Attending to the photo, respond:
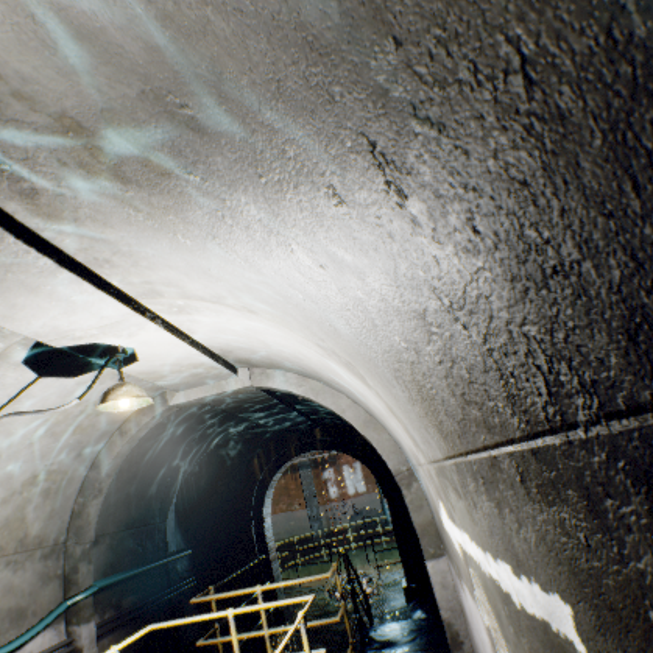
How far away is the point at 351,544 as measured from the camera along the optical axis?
22.4 metres

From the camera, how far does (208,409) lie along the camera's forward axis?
7.73m

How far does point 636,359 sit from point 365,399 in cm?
387

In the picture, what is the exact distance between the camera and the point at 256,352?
5197mm

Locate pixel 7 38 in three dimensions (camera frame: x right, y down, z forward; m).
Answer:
(-0.88, -0.78, 1.41)

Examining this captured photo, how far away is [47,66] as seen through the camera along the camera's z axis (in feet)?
4.82

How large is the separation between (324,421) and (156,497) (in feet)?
16.8

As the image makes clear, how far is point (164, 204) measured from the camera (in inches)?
83.5

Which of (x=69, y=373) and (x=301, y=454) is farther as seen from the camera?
(x=301, y=454)

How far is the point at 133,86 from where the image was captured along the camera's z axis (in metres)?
1.38

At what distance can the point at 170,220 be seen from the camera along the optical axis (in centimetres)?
227

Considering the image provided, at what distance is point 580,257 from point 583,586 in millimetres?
776

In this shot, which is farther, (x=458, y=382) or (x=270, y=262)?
(x=270, y=262)

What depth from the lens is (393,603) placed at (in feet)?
38.7

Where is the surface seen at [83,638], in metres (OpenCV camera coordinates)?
(-2.88, 3.69, 5.38)

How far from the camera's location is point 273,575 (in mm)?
11919

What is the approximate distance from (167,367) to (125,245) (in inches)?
96.4

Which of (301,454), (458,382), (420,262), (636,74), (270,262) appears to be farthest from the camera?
(301,454)

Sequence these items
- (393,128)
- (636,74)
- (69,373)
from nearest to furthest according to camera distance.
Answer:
1. (636,74)
2. (393,128)
3. (69,373)

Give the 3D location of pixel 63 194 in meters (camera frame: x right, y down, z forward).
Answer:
(-1.21, -0.59, 2.29)

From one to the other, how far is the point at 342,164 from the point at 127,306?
9.59 feet

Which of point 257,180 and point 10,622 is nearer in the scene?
point 257,180

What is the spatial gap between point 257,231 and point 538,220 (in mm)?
1307
